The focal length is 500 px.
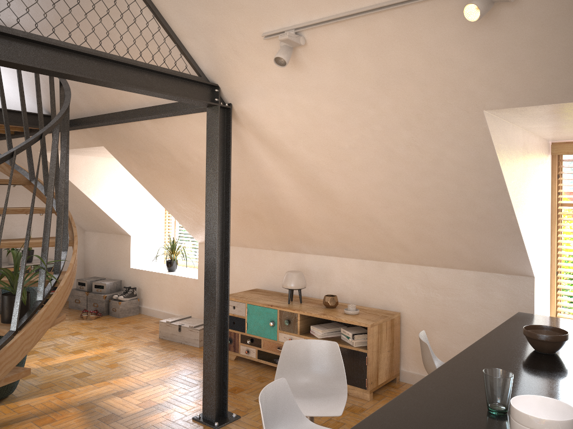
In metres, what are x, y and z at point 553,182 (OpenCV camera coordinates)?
(2.34, -0.09, 4.35)

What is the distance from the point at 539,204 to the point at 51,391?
4.34 m

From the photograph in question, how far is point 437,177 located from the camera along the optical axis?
11.3ft

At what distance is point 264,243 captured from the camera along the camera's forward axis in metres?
5.47

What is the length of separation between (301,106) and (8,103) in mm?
3687

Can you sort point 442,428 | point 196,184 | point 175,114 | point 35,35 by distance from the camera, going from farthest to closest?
point 196,184 > point 175,114 > point 35,35 > point 442,428

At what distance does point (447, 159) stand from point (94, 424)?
123 inches

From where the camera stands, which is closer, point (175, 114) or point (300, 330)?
point (175, 114)

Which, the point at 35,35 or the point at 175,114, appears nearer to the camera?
the point at 35,35

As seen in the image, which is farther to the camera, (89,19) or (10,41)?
(89,19)

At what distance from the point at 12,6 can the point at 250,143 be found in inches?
85.7

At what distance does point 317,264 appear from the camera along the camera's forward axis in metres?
5.16

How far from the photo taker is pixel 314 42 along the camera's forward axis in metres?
2.95

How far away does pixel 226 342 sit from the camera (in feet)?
12.3

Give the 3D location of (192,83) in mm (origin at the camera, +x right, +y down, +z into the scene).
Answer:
(-666, -782, 3521)

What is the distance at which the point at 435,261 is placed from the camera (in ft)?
14.1

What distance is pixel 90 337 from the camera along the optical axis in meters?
5.80

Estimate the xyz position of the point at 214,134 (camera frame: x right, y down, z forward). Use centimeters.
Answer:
(-53, -44, 367)

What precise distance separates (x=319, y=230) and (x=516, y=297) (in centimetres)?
177

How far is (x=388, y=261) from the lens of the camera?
183 inches

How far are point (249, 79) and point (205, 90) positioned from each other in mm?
377

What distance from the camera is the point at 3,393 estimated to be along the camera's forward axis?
3.97m

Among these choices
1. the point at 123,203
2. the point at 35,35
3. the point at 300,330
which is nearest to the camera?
the point at 35,35
